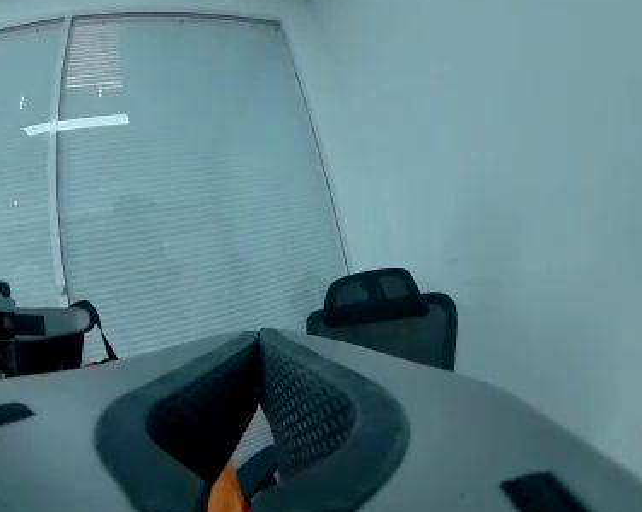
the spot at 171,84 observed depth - 0.767 m.
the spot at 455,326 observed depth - 0.831 m.
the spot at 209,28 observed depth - 0.847 m.
